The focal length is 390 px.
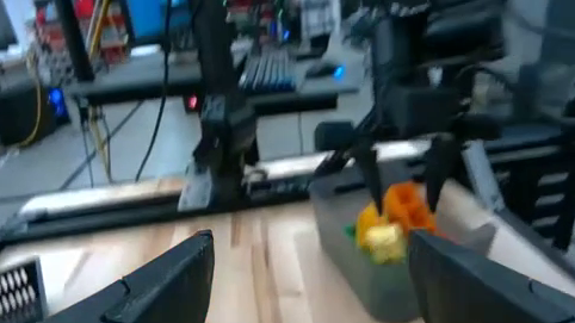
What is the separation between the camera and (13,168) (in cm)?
343.7

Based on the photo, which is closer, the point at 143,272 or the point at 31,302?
the point at 143,272

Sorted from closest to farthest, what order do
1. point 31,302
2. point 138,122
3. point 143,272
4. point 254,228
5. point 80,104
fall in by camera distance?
point 143,272 < point 31,302 < point 254,228 < point 80,104 < point 138,122

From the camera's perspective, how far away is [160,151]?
3285 millimetres

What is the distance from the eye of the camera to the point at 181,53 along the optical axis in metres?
1.230

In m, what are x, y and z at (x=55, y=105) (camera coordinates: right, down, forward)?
(-2.716, -0.655, 4.452)

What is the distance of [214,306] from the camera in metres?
0.424

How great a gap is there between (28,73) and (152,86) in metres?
4.634

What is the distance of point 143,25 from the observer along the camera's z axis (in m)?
0.840

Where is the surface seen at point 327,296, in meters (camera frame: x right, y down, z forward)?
(0.044, 0.149, 0.423)

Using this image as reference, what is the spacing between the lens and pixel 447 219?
0.456m

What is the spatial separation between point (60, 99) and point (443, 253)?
5278 millimetres

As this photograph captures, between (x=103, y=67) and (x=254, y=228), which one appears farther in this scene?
(x=103, y=67)

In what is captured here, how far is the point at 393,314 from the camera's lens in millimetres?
372

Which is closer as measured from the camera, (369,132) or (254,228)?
(369,132)

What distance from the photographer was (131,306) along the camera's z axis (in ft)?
0.205

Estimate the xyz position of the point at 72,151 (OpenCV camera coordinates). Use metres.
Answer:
(-2.090, -0.092, 3.683)

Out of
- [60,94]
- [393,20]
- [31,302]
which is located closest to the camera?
[393,20]

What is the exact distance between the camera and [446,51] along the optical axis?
0.387 m

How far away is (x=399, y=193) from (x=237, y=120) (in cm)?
24.3

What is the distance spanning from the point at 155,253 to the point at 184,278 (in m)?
0.493

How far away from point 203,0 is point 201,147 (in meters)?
0.200

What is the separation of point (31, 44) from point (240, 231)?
5.657m
